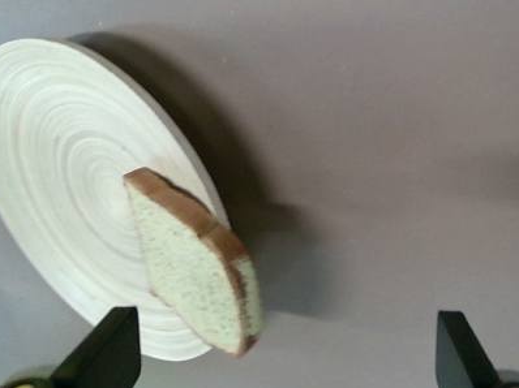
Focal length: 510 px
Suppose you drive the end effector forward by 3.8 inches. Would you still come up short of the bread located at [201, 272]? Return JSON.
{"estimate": true}

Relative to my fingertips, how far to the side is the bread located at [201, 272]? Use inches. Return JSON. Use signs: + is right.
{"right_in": -2.8}

